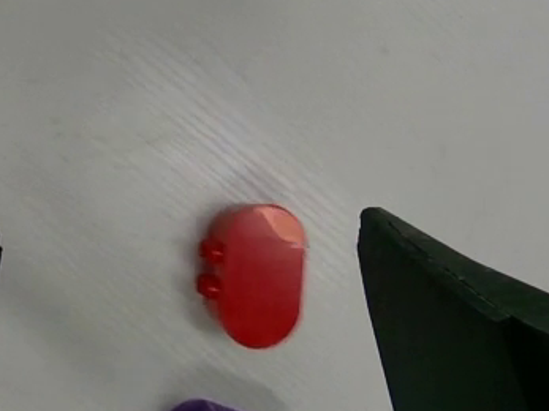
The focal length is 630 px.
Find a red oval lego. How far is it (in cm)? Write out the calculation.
Location: (253, 244)
Edge pixels: (245, 345), (257, 206)
Size in pixels = sqrt((257 - 245)**2 + (345 - 206)**2) = 140 px
Physical size ~ 6.0 cm
Depth = focal length * physical size / size in pixels = 630 * 6.0 / 140 = 27.0 cm
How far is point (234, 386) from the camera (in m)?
0.300
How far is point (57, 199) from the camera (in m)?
0.287
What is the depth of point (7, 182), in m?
0.282
